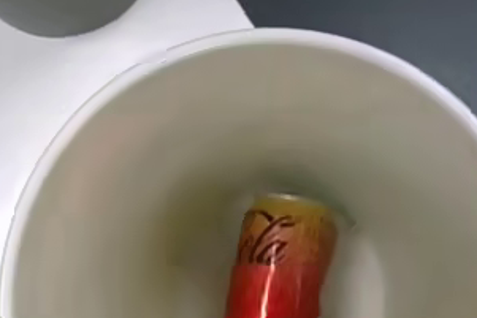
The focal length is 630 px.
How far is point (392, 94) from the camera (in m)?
0.254
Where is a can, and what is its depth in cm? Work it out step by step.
Location: (278, 290)
Edges: (231, 280), (320, 295)
Size in the image = sqrt((320 - 231)**2 + (295 - 280)**2) = 90 px
Physical size ~ 5.7 cm
Distance = focal length * physical size / size in the image = 630 * 5.7 / 90 = 39.9 cm
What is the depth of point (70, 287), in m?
0.293
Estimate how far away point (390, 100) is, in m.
0.260
